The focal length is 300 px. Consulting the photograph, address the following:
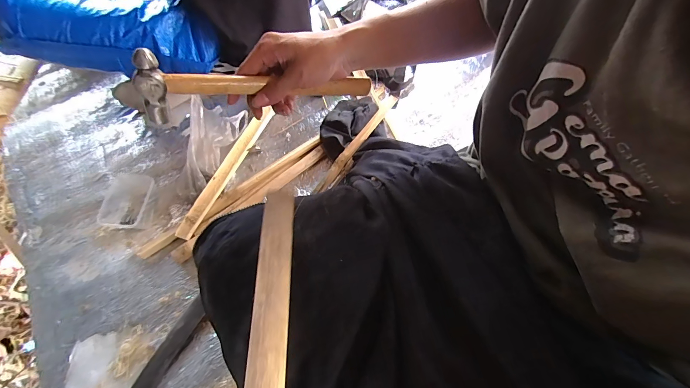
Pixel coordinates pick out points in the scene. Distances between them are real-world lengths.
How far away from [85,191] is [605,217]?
832 mm

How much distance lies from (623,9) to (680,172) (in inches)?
4.01

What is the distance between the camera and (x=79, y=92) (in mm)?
763

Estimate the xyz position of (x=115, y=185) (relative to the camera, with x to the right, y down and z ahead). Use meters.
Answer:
(-0.459, -0.016, 0.604)

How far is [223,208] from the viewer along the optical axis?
577 millimetres

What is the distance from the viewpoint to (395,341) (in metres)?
0.304

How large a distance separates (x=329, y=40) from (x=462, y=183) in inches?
9.14

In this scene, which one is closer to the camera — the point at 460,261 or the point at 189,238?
the point at 460,261

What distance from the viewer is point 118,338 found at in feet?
1.605

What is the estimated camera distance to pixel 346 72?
37.9 centimetres

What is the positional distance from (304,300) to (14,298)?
4.151 feet

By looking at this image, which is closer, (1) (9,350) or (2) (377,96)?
(2) (377,96)

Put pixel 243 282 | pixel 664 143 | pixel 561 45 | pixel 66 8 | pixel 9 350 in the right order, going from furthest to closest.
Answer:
pixel 9 350 > pixel 66 8 > pixel 243 282 > pixel 561 45 > pixel 664 143

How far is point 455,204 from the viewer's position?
35.4 cm

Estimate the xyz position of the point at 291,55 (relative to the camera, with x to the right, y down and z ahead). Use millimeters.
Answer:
(-59, -155, 338)

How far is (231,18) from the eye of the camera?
1.898 feet

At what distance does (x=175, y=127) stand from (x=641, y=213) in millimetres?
783

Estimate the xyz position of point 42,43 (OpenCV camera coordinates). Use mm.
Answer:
(-530, -264, 531)

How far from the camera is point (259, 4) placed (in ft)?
1.869

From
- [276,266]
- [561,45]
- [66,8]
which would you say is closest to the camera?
[561,45]

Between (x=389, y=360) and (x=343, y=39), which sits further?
(x=343, y=39)

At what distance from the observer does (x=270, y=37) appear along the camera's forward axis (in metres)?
0.340

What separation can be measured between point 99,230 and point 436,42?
67.5 centimetres
